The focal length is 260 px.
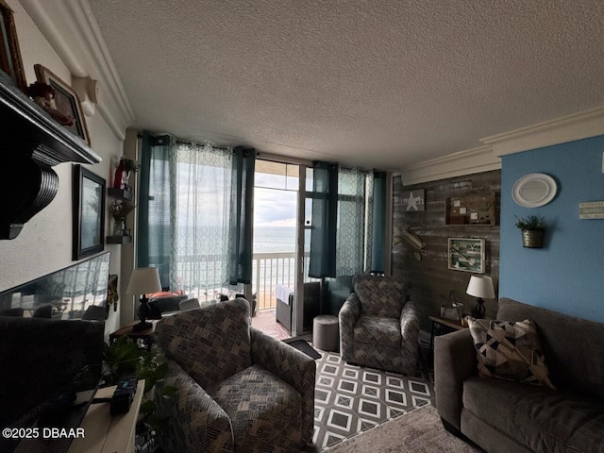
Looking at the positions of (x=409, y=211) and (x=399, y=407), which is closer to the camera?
(x=399, y=407)

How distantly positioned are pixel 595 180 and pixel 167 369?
327cm

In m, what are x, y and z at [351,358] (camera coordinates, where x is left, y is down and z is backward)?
(-0.54, 1.44, -2.81)

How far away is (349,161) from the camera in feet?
11.5

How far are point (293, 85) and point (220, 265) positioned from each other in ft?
6.39

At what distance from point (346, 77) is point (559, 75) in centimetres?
121

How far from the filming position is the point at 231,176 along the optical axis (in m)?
2.86

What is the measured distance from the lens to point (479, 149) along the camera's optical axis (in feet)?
9.23

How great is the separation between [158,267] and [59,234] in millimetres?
1453

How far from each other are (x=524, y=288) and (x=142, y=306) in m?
3.37

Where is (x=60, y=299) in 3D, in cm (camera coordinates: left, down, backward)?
(79, 24, -84)

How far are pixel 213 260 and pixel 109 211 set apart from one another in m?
1.07

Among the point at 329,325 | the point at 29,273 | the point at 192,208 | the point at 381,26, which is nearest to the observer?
the point at 29,273

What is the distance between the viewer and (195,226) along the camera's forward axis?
267 centimetres

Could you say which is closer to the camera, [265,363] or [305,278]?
[265,363]

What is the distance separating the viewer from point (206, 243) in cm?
272

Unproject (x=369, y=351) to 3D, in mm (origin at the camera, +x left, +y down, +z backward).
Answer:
(-719, 1332, -2736)

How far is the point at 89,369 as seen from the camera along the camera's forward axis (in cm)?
98

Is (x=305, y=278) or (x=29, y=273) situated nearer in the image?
(x=29, y=273)

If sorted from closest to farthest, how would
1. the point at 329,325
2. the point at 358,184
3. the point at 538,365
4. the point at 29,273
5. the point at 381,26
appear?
the point at 29,273, the point at 381,26, the point at 538,365, the point at 329,325, the point at 358,184

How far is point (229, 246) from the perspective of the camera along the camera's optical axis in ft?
9.33

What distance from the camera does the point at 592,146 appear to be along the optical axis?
6.57 ft

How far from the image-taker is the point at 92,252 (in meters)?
1.53
